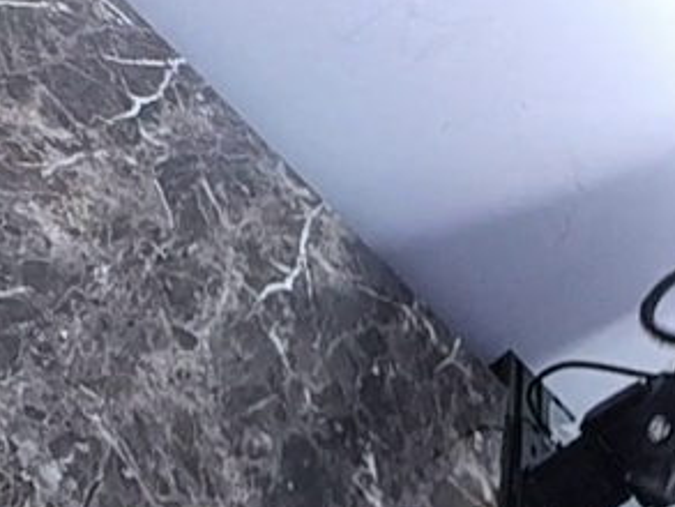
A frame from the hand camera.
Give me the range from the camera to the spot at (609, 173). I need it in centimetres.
69 centimetres
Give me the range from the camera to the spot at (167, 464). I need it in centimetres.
34 centimetres
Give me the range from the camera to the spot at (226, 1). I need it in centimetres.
72 centimetres
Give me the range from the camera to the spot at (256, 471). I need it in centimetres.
38 centimetres
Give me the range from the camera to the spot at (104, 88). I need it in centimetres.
53 centimetres
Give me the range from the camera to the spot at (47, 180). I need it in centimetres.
41 centimetres
